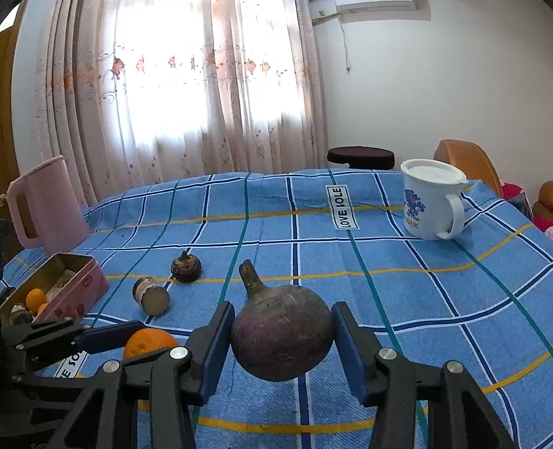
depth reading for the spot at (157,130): 3.7 ft
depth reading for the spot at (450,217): 0.8 ft
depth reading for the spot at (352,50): 6.2 ft
